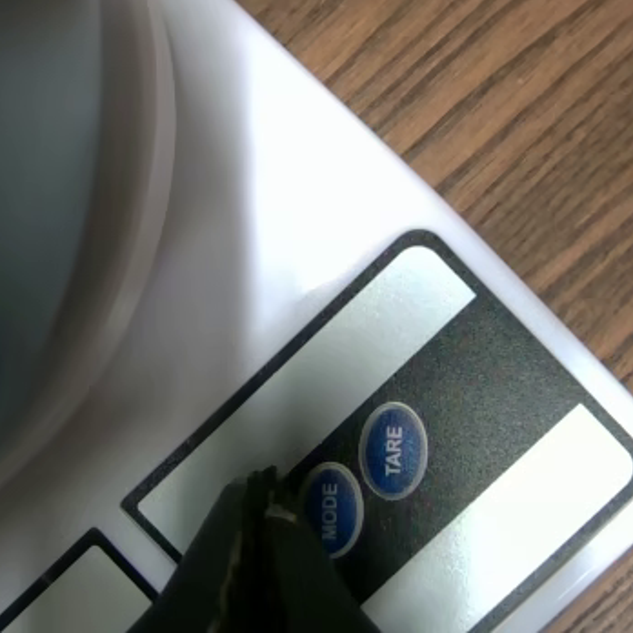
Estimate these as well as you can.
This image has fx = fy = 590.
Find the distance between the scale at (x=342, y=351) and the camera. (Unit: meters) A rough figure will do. 0.10 m.
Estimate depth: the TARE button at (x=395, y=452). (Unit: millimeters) 96 mm.
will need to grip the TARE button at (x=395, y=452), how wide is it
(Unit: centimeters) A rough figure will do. 1 cm.
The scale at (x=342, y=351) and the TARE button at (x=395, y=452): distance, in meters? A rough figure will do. 0.02 m.
